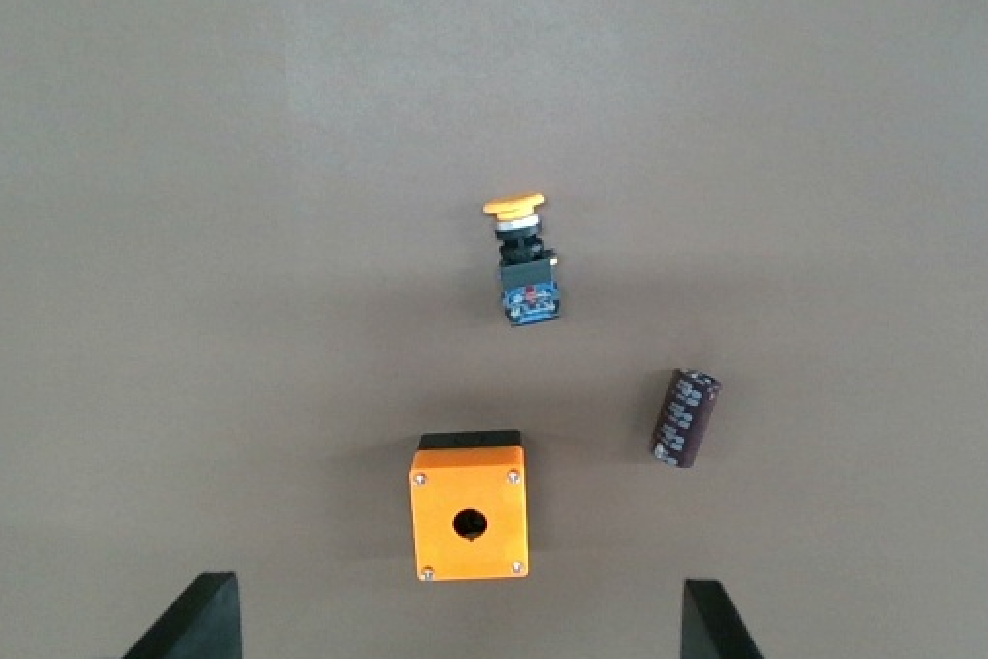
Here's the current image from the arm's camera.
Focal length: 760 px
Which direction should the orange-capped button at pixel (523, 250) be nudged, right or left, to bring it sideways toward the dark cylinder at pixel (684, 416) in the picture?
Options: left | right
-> right
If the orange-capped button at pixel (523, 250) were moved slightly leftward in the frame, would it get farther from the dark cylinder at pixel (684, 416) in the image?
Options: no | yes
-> yes
